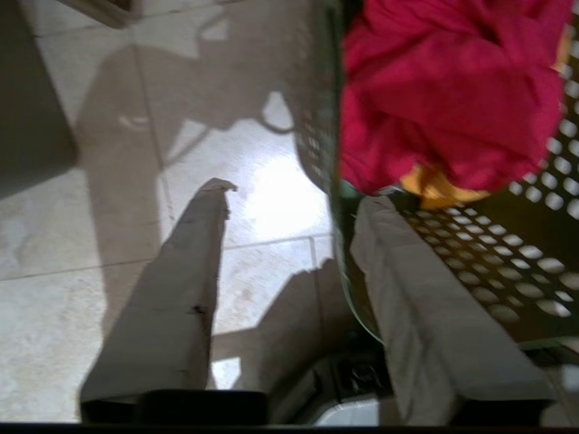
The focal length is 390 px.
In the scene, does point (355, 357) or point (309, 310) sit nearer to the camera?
point (355, 357)

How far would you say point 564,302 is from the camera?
12.96 inches

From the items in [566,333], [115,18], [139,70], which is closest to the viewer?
[566,333]

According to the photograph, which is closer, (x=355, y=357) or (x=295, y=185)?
(x=355, y=357)

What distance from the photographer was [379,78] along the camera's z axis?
378mm

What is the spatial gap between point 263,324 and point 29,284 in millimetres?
402

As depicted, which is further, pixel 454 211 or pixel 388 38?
pixel 454 211

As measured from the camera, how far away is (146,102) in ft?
1.870

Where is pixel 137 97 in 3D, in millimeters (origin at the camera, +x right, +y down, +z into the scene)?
(-227, -179, 567)

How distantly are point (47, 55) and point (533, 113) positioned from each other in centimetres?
59.7

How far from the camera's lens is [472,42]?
0.346 metres

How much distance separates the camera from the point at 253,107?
57.4cm

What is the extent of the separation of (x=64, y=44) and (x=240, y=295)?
1.516 ft

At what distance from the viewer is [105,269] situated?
63.3cm

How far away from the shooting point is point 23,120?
45.9 centimetres

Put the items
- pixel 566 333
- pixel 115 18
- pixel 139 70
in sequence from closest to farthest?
pixel 566 333
pixel 115 18
pixel 139 70

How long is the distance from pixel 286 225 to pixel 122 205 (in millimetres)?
273

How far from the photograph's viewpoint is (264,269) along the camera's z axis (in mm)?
656

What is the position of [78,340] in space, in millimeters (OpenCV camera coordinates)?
(-365, 214, 643)

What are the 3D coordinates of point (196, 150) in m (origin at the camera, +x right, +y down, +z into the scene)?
(-0.146, -0.104, 0.601)

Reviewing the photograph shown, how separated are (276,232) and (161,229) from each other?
19.0 centimetres

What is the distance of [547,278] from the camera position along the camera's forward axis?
36.3 centimetres

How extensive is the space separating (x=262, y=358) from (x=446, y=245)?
36.9cm
